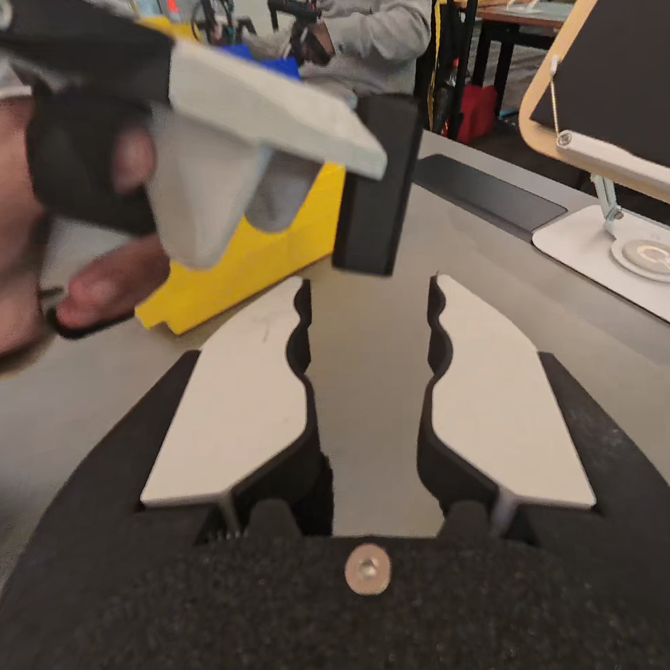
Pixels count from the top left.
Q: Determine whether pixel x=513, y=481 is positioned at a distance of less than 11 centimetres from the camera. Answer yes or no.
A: Yes
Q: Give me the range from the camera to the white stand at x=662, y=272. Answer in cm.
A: 36.4 centimetres
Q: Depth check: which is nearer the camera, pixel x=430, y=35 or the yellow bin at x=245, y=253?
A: The yellow bin at x=245, y=253
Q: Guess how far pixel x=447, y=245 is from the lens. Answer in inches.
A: 17.3 inches
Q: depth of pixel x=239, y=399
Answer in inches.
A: 3.2 inches
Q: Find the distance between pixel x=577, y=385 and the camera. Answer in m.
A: 0.079 metres
